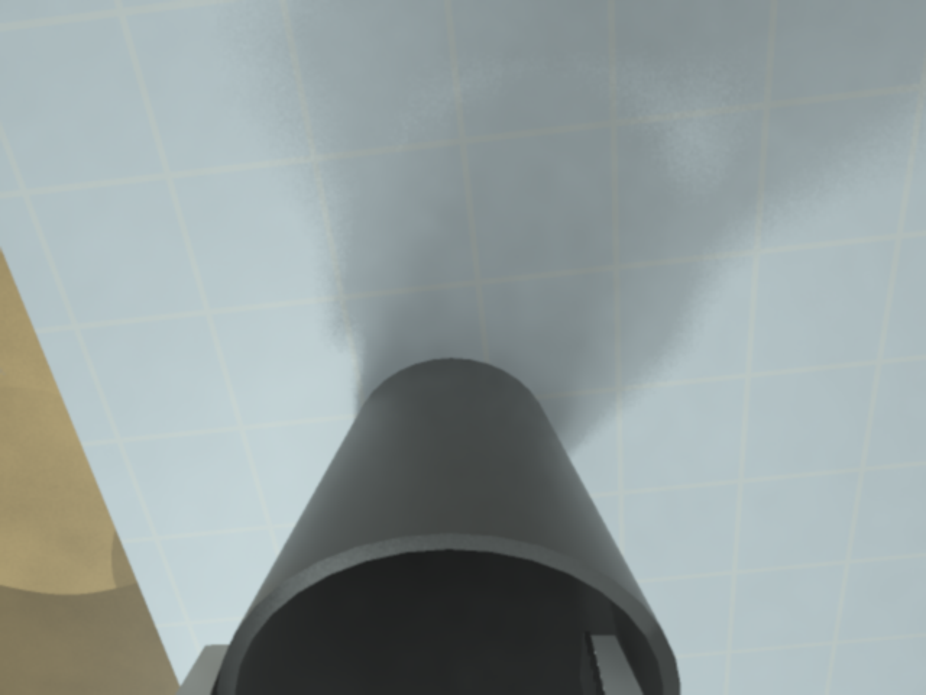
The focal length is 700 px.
tool tip to the cup (m) ... 0.048
tool tip to the point at (387, 613) (m) ... 0.042
tool tip to the point at (87, 26) (m) ... 0.150
tool tip to the point at (583, 336) (m) ... 0.091
